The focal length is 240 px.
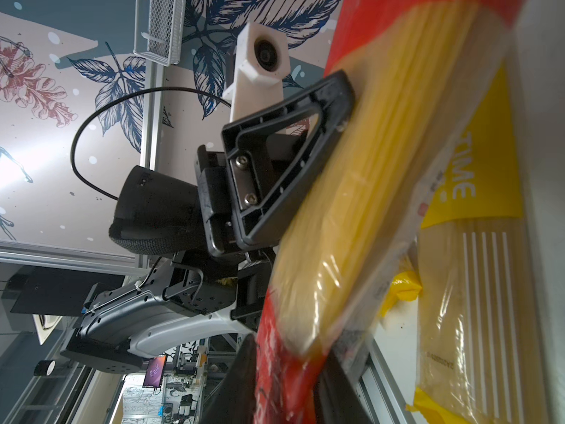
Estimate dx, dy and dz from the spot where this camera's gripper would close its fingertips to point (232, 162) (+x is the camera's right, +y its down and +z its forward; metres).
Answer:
(-0.027, -0.075, 0.035)

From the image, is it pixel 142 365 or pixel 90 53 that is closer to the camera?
pixel 142 365

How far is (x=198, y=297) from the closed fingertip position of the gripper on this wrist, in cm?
17.2

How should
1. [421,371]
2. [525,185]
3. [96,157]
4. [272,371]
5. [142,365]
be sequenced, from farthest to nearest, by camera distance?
[96,157]
[142,365]
[421,371]
[525,185]
[272,371]

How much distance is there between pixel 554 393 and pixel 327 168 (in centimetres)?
19.2

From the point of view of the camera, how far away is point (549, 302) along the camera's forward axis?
15.0 centimetres

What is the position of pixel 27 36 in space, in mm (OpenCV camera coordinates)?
(-452, -291, 421)

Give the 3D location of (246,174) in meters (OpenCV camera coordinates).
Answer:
(-0.020, -0.019, 0.129)

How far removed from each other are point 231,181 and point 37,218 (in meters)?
0.71

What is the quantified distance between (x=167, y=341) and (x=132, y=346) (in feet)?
0.17

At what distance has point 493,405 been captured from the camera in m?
0.15

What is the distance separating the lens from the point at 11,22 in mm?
410

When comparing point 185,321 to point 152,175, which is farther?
point 185,321

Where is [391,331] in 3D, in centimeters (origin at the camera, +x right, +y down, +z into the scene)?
(12.1, 12.3, 26.5)

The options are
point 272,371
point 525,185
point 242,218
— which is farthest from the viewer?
point 525,185

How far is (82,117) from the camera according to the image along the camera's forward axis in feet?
1.61

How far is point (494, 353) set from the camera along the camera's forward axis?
0.16 m

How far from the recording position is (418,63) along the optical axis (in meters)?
0.06

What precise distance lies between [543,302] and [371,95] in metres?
0.18

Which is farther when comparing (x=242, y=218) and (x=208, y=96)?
(x=208, y=96)

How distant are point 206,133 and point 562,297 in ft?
1.86

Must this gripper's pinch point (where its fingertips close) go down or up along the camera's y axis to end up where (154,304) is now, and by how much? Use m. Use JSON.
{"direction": "down", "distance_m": 0.048}

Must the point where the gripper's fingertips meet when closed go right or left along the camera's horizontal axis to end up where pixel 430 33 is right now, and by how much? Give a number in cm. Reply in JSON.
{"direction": "right", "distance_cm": 3.8}

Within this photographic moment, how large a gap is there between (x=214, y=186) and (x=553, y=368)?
0.749 ft

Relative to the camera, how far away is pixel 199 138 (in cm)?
54.3

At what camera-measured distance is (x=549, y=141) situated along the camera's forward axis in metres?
0.16

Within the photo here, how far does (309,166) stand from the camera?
3.76 inches
